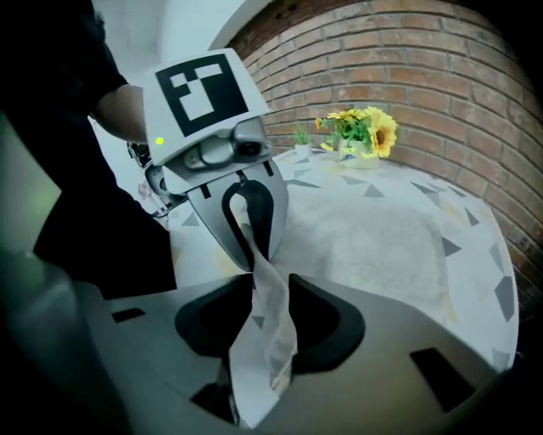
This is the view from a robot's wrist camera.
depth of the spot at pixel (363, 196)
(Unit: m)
Roughly 0.222 m.
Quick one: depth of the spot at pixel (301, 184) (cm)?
I'd say 29.7 cm.
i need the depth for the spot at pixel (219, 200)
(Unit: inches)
4.2 in.
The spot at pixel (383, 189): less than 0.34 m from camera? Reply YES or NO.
YES
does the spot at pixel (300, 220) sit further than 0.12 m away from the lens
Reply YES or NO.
YES
